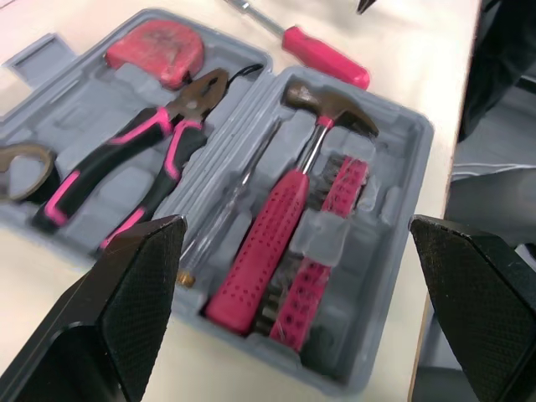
**Someone meant to say 'the left one' of the pink tape measure and the tape roll, as the camera sees them, but said 'the right one' by mistake. Which did they intend, the tape roll or the pink tape measure?**
The tape roll.

**If the robot visits the tape roll first and then the pink tape measure, which way does it travel between them, right or left?**
Right.

**Which of the tape roll or the pink tape measure sits with a smaller gap to the image's lower border?**
The tape roll.

